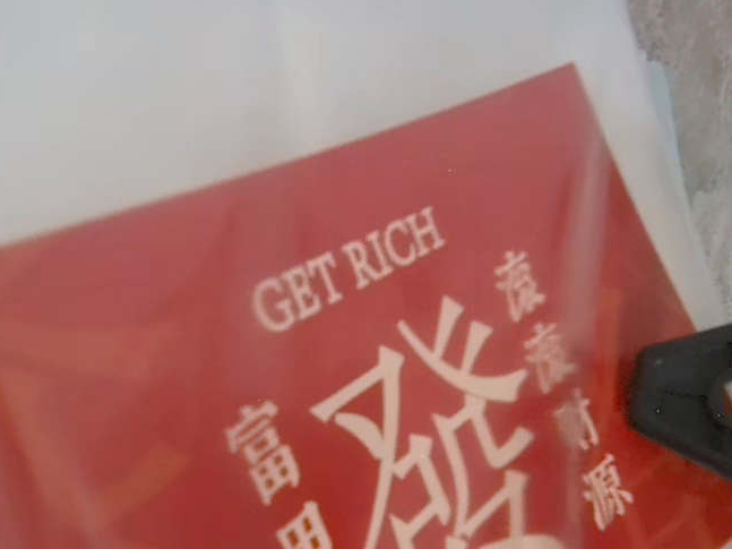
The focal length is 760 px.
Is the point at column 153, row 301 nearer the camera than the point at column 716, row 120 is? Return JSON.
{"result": true}
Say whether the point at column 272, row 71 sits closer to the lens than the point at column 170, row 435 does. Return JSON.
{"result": false}
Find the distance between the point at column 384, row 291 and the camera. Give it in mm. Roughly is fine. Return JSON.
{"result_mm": 121}
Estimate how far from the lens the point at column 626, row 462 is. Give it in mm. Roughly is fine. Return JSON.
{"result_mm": 151}
